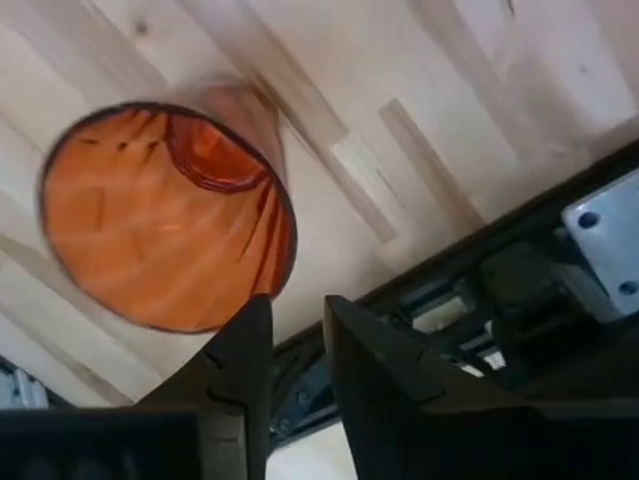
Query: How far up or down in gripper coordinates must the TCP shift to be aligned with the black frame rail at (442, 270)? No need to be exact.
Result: 5 centimetres down.
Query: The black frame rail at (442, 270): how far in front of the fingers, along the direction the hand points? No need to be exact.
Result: 13 centimetres.
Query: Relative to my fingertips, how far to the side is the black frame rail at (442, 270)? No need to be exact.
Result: 9 centimetres to the right.
